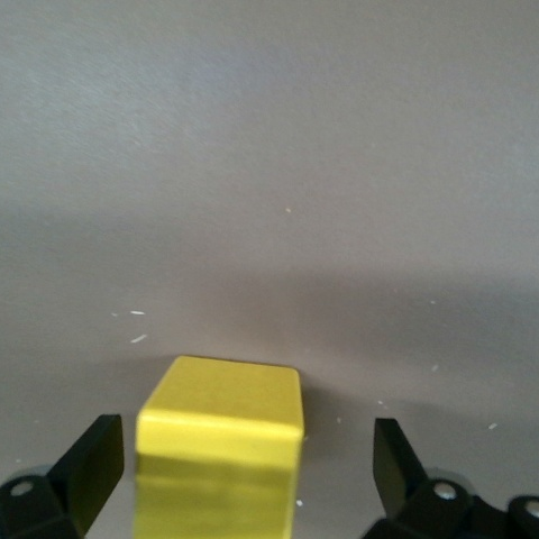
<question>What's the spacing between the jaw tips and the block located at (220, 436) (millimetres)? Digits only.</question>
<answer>37</answer>
